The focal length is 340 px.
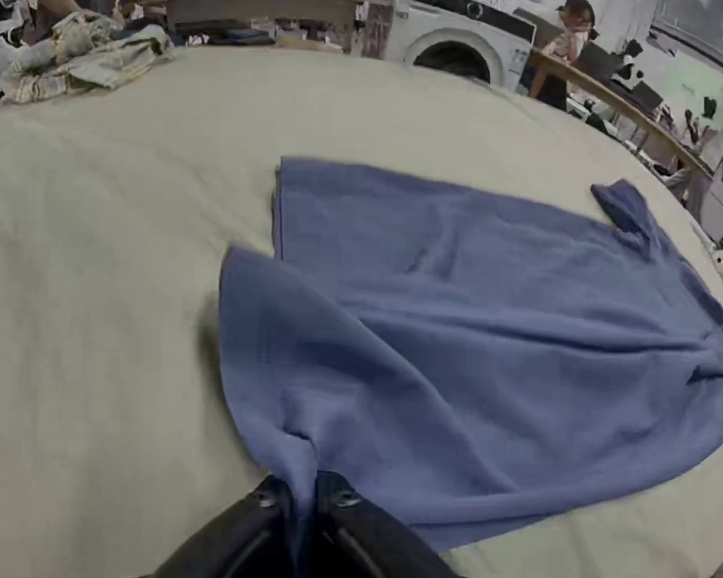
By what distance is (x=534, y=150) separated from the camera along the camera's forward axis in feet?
1.579

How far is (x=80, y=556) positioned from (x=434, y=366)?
0.623ft

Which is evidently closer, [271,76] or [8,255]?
[8,255]

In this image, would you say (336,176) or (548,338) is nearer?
(548,338)

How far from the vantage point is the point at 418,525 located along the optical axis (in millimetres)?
122

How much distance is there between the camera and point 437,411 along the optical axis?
0.144m

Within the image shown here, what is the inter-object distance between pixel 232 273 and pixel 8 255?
0.647 feet

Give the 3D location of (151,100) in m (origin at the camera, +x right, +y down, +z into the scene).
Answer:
(-0.265, -0.266, 0.354)

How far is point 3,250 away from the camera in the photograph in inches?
6.07

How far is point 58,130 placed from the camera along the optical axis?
0.905 ft

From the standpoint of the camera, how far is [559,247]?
0.908 feet

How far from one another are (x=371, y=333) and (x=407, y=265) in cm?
7.5

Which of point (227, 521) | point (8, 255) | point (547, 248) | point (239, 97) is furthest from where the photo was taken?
point (239, 97)

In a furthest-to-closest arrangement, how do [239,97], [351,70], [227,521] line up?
[351,70] → [239,97] → [227,521]

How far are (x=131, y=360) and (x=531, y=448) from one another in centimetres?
21.0

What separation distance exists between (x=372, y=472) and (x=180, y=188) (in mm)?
235

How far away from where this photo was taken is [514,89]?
1230 mm

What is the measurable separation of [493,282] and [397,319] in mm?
88

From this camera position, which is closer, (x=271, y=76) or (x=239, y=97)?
(x=239, y=97)

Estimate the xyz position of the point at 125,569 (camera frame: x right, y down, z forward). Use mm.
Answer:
(-90, 113, 80)

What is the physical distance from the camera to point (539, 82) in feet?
4.023

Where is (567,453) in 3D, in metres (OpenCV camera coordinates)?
(0.118, 0.084, 0.154)

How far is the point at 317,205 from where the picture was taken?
0.796ft
